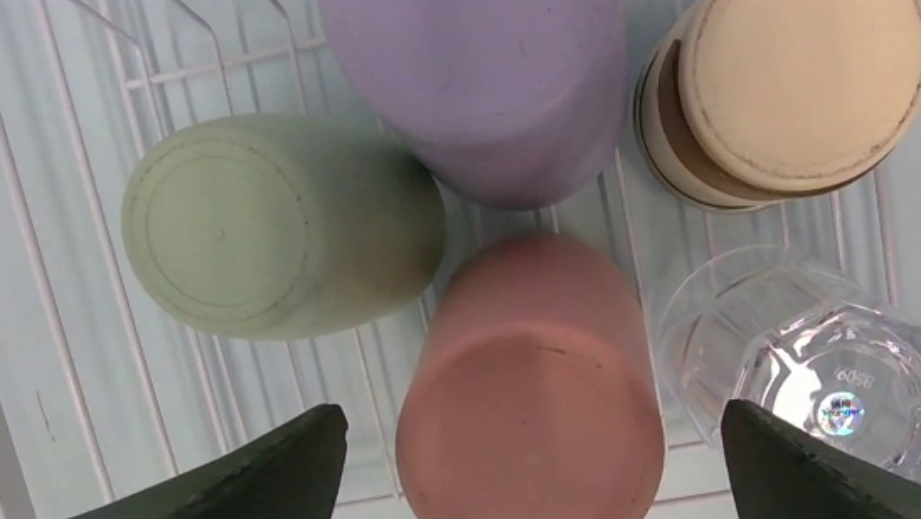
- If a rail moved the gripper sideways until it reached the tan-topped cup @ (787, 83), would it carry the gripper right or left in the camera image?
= right
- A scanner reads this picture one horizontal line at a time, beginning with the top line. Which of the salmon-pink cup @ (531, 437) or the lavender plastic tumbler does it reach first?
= the lavender plastic tumbler
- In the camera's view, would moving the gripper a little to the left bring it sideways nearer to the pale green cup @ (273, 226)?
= yes
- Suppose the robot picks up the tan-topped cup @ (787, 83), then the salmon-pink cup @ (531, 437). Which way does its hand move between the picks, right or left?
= left
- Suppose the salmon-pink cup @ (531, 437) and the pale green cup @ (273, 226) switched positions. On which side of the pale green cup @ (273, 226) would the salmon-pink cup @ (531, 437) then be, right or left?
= left
